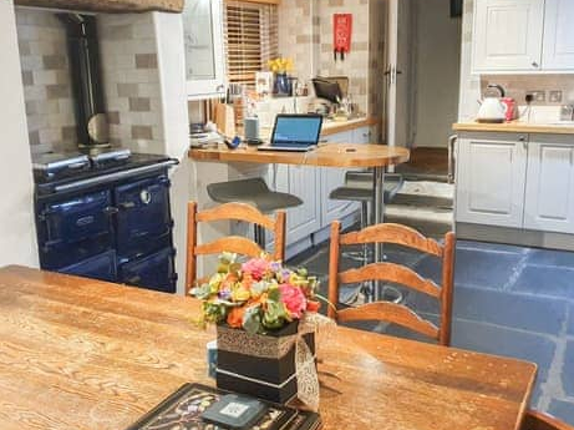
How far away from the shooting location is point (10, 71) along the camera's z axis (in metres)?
2.63

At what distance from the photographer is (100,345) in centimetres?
160

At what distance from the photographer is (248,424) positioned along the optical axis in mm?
1188

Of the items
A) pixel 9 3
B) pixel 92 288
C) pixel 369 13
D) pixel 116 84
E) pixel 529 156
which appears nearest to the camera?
pixel 92 288

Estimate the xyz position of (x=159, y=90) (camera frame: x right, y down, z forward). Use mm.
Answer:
(-725, -712, 3445)

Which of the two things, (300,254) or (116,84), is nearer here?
(116,84)

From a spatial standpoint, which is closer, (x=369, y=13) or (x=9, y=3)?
(x=9, y=3)

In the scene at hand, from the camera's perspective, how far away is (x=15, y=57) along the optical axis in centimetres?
264

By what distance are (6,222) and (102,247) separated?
1.74ft

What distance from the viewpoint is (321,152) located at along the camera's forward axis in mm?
3360

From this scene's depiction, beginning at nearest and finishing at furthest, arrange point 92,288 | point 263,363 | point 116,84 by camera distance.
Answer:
point 263,363 < point 92,288 < point 116,84

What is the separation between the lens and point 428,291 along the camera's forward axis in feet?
5.73

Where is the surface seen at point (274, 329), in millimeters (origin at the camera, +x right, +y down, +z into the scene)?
(-25, 232, 1227)

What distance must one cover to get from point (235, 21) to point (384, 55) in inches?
68.0

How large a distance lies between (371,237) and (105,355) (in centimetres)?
83

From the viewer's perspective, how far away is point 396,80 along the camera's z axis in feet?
20.5

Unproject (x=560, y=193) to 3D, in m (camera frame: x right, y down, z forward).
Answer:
(2.06, -0.16, 4.50)

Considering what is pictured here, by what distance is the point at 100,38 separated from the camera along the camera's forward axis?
11.7 feet

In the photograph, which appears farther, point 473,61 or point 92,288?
point 473,61

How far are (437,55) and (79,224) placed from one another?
6.02 m

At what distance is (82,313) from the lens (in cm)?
182

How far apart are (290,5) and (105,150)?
2962 mm

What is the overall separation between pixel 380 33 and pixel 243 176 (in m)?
2.95
